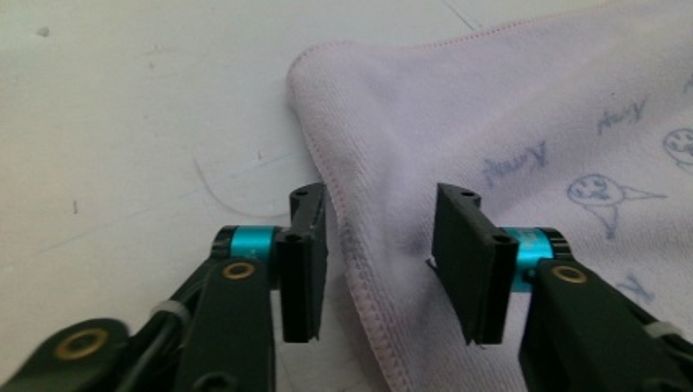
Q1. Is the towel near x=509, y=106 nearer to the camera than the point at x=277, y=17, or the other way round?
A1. the towel near x=509, y=106

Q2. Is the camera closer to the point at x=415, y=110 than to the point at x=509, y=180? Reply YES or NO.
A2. NO

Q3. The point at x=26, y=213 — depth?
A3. 12.2 centimetres

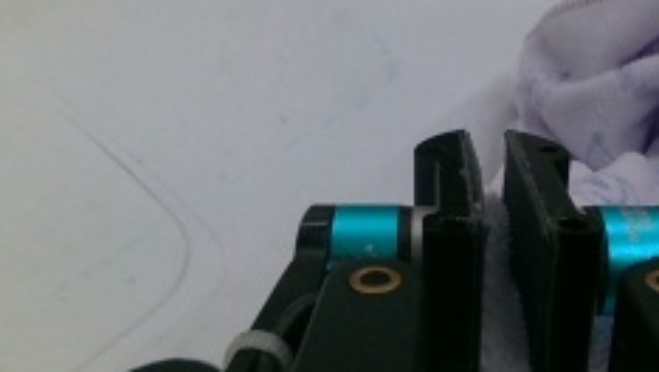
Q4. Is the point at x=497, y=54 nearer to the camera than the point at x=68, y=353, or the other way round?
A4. the point at x=68, y=353

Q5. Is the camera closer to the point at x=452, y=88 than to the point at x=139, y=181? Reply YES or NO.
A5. NO

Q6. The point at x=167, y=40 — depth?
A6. 28.0 centimetres

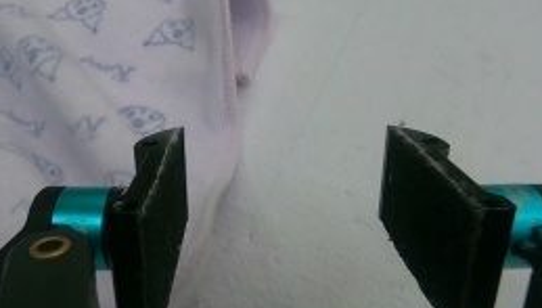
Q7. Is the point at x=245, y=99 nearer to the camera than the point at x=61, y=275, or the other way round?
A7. the point at x=61, y=275

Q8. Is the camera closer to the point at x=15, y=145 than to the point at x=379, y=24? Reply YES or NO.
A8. YES

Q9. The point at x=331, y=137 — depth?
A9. 18.8 centimetres

